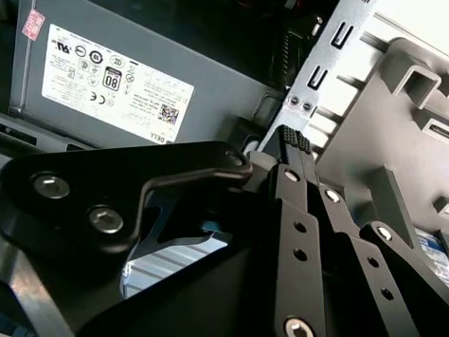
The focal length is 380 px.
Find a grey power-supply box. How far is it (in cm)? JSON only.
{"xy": [133, 56], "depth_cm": 19.3}
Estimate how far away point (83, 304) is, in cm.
6.6
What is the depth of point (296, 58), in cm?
26.1
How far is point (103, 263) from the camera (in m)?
0.07
